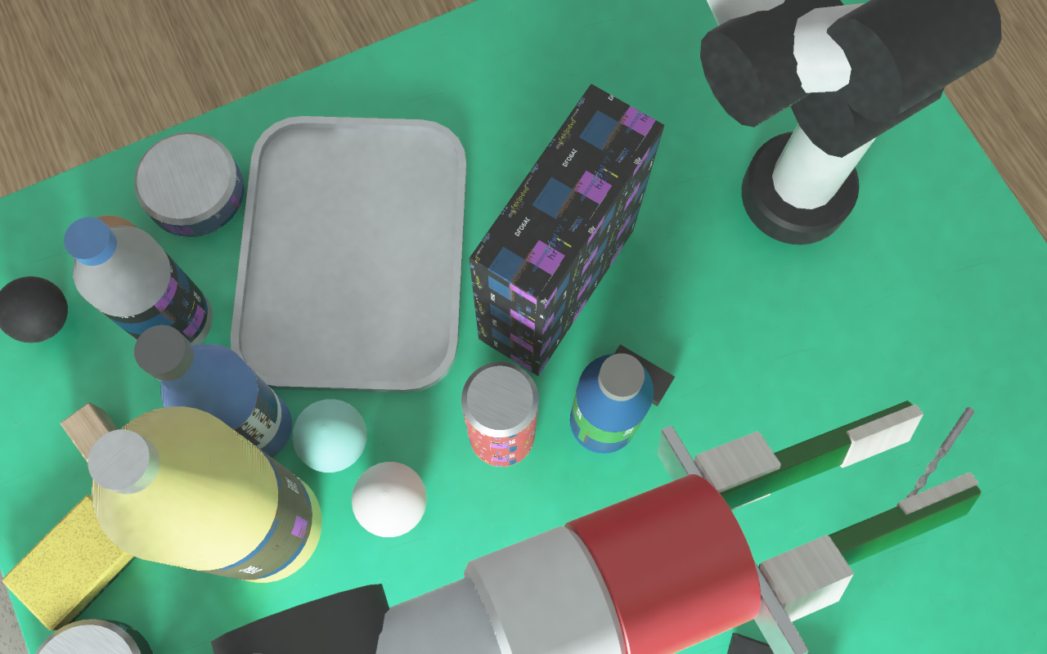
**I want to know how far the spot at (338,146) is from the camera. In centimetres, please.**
89.2

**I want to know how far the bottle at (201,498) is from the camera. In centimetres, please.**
54.8

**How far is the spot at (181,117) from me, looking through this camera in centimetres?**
173.2

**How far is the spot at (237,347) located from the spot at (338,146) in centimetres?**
19.8

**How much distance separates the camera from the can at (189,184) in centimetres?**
84.5

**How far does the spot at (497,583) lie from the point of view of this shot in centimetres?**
40.0

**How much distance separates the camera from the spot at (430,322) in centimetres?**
84.6

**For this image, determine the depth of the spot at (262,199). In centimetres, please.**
87.7

